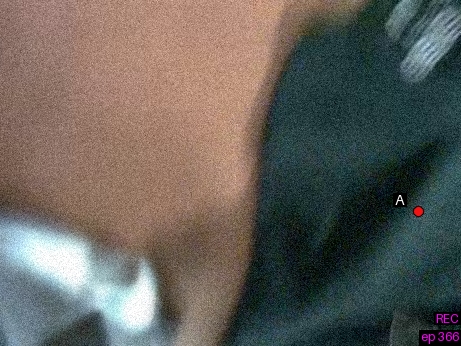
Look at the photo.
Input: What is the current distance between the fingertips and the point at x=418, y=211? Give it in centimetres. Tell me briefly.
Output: I'd put it at 17.7 cm.
